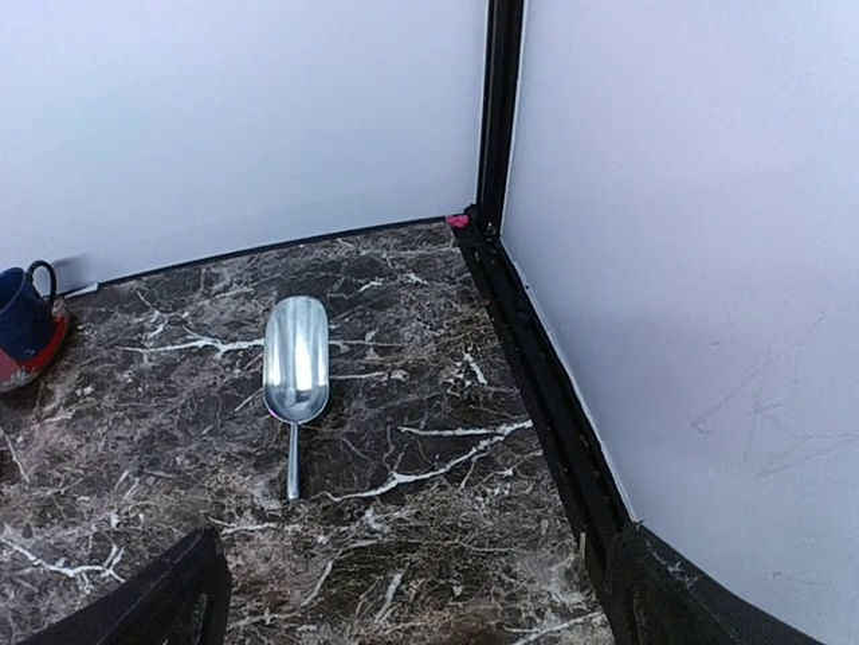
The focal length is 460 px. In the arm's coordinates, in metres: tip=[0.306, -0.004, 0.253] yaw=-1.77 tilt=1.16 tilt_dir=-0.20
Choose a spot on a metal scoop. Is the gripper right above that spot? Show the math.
Metal scoop: at (297, 332)
Where the gripper would land: (420, 626)
Offset right in the image ≈ -0.107 m
Offset up in the image ≈ 0.229 m
Image right, in the arm's axes = (cos(yaw), sin(yaw)) = (cos(-1.77), sin(-1.77)) = (-0.198, -0.980)
Image up, in the arm's axes = (-sin(yaw), cos(yaw)) = (0.980, -0.198)
Move = offset right × image right + offset up × image up = -0.107 × (-0.198, -0.980) + 0.229 × (0.980, -0.198) = (0.246, 0.060) m
New position = tip + move = (0.306, -0.004) + (0.246, 0.060) = (0.552, 0.056) m
Distance to move = √(0.246² + 0.060²) = 0.253 m
Lined up (within 0.02 m)? 0.253 ≥ 0.02, so no
